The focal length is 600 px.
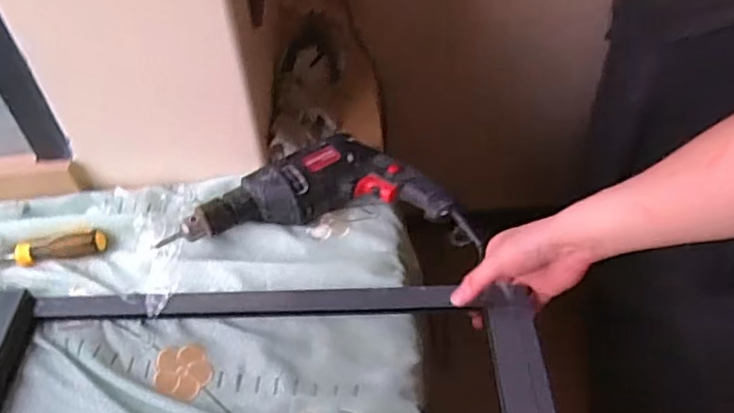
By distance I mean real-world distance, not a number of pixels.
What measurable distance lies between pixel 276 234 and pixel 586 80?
1271 millimetres

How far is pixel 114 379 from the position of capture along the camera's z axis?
57.7 cm

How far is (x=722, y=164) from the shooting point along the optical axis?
0.458m

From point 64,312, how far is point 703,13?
1.223 meters

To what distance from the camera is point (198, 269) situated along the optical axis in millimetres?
669

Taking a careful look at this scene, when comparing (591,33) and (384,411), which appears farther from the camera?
(591,33)

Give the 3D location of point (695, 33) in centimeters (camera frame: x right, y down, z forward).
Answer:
(64.3, -34.0, 122.2)

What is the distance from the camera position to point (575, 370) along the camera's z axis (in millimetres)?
1447

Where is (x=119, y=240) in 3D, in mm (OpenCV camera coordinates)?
(-301, 42, 703)

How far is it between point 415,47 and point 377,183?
0.968 m

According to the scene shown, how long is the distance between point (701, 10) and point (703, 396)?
858 mm

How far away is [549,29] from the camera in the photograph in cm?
156.2

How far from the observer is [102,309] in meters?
0.634

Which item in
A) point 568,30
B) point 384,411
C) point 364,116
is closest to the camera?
point 384,411

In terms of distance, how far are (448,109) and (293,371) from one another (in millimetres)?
1272

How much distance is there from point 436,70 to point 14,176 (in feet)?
3.857

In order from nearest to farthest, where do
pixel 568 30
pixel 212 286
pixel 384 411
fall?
pixel 384 411 → pixel 212 286 → pixel 568 30

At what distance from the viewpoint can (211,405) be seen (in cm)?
57.5

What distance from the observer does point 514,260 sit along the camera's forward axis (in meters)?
0.581

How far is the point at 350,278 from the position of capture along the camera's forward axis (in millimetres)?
655

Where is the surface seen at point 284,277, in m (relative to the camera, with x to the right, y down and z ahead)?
(-0.093, 0.078, 0.657)

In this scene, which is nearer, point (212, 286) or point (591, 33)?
point (212, 286)
